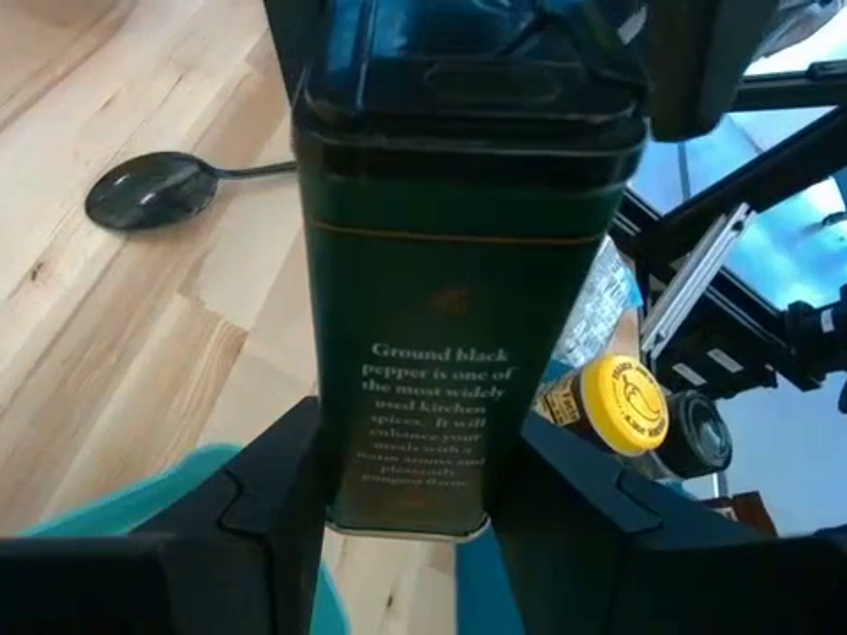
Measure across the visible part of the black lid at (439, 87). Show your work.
Physical size ≈ 2.9 cm
Edges: (305, 80), (637, 99)
Size in pixels = √((637 - 305)² + (99 - 80)²) = 333 px
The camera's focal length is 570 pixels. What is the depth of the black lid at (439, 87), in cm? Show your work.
Distance = focal length × physical size / size in pixels = 570 × 2.9 / 333 = 5.0 cm
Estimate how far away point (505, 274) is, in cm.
5.8
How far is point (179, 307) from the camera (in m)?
0.294
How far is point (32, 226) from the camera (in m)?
0.272
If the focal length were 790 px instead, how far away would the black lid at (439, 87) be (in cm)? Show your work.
Distance = focal length × physical size / size in pixels = 790 × 2.9 / 333 = 6.9 cm
